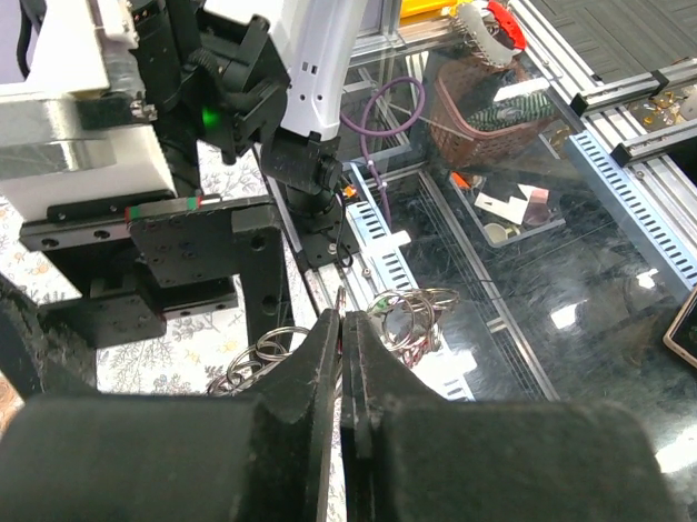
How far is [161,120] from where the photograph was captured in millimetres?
233

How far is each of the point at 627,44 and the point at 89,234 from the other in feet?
8.276

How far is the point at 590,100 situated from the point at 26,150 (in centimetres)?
78.8

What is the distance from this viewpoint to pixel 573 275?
1.875 ft

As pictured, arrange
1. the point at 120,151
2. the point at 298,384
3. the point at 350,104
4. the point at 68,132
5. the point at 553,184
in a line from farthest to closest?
the point at 350,104, the point at 553,184, the point at 120,151, the point at 68,132, the point at 298,384

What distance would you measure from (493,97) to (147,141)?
679 millimetres

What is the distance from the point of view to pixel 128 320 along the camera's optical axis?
0.225m

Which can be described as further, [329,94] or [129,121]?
[329,94]

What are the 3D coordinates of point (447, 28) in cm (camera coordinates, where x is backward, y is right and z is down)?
(-79.3, 18.2, -42.8)

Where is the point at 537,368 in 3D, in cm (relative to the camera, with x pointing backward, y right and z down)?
(-51.4, 22.7, 12.9)

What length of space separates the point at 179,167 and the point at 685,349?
59.7 cm

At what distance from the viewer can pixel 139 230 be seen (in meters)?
0.174

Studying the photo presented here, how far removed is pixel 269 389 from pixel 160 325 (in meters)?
0.181

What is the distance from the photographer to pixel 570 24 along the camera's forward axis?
81.33 inches

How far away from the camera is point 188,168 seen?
0.784 ft

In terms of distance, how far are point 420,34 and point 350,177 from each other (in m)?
0.345

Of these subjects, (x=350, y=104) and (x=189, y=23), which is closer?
(x=189, y=23)

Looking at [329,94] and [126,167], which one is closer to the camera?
[126,167]

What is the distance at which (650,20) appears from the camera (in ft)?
6.871

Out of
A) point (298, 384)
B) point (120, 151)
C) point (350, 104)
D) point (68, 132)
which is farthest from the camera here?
point (350, 104)

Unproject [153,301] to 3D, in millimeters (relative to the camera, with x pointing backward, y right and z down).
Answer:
(-231, -105, 22)

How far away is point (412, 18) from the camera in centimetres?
79.4

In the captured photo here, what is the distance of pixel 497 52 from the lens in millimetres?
751
